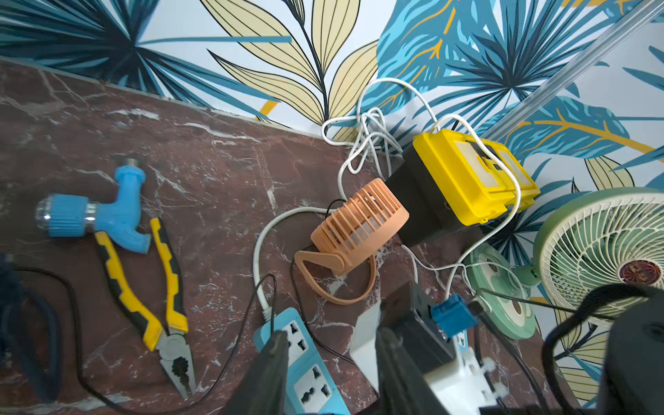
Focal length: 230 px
Query: In the wrist view, how should the gripper be shifted to sit in line with the light blue power strip at (312,392)?
Result: The move is 1.9 centimetres to the left and 18.6 centimetres down.
Query: My fingers vs the blue tap fitting at (67,215): how far apart, left to right?
Result: Should be 24.0 centimetres to the left.
Query: Along the gripper's pointing direction, how far is the fingertip plane from the light blue power strip at (312,392)?
Result: 7.4 centimetres in the pointing direction.
Query: Report the distance the blue tap fitting at (67,215) lies ahead of the fingertips along the gripper's heading.
Result: About 12.4 centimetres, forward only.
